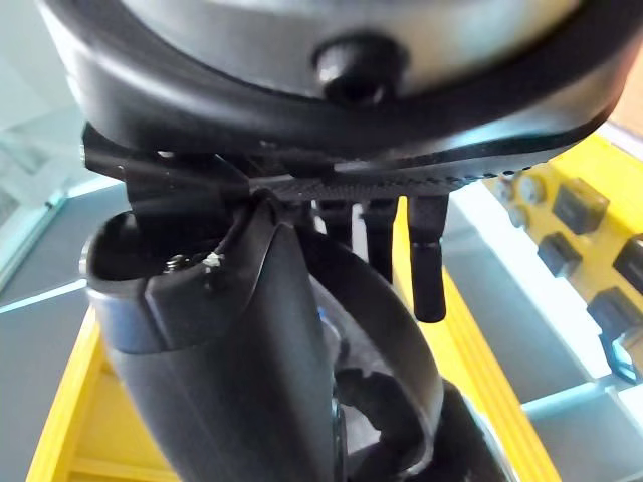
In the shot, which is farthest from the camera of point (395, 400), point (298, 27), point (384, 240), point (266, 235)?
point (384, 240)

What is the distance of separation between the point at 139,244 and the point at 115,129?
0.075ft

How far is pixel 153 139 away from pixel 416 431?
4.91 inches

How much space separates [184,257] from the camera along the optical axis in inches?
2.40

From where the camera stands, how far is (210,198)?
0.203 feet

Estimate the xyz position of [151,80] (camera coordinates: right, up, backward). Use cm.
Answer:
(-2.7, 2.5, -4.6)

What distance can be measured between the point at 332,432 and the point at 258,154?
7.0 cm

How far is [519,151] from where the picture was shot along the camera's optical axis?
6.4cm

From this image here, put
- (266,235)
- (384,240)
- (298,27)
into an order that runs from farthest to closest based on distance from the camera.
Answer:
1. (384,240)
2. (266,235)
3. (298,27)

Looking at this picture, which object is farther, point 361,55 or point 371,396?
point 371,396

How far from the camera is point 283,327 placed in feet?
0.212

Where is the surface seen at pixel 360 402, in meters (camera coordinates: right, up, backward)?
(0.012, -0.058, -0.114)

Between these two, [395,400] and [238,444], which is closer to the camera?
[238,444]

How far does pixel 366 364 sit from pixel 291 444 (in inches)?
1.86

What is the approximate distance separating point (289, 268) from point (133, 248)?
0.033 metres

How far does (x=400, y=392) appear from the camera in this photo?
0.361 feet

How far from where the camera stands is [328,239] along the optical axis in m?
0.105

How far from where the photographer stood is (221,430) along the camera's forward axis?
60 millimetres

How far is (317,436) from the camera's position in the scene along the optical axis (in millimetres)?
74

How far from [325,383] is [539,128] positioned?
73 mm

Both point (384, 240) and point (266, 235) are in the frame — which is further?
point (384, 240)

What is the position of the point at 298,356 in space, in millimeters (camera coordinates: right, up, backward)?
(-6, -25, -68)

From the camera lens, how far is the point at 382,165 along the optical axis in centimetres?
6.8
